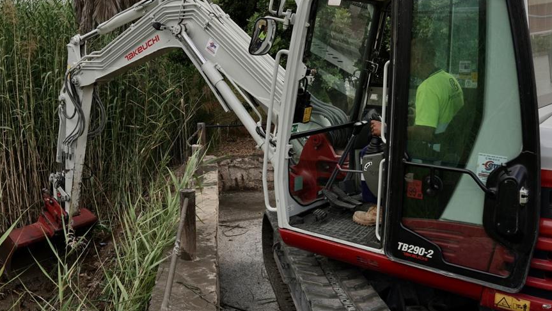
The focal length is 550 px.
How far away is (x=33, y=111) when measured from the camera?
5.91 meters

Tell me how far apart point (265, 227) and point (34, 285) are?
2714 millimetres

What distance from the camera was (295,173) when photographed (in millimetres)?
3578

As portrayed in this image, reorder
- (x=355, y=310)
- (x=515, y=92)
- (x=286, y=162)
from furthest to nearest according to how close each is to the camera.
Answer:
(x=286, y=162) → (x=355, y=310) → (x=515, y=92)

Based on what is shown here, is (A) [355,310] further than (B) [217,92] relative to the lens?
No

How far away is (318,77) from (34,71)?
3868mm

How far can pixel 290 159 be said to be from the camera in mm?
3432

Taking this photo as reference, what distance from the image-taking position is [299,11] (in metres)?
3.12

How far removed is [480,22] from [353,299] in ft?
4.90

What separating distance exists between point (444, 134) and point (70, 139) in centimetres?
407

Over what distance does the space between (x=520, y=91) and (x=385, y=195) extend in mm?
802

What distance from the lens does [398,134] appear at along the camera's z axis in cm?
263

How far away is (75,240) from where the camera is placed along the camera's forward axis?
5.48 meters

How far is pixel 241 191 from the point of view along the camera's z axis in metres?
8.03

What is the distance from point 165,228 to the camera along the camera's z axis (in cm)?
435

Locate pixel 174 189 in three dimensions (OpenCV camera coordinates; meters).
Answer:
(-1.06, 0.35, 5.61)

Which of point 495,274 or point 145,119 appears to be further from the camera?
point 145,119

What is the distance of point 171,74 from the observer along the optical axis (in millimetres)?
7478

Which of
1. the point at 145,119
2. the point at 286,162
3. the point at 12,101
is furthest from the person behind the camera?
the point at 145,119

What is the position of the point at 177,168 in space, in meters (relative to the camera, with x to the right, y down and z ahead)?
(-1.34, 0.18, 7.33)

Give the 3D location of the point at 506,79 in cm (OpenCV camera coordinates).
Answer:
(98, -32, 238)

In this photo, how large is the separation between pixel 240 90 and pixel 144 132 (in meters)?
2.92

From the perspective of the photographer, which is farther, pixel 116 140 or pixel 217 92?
pixel 116 140
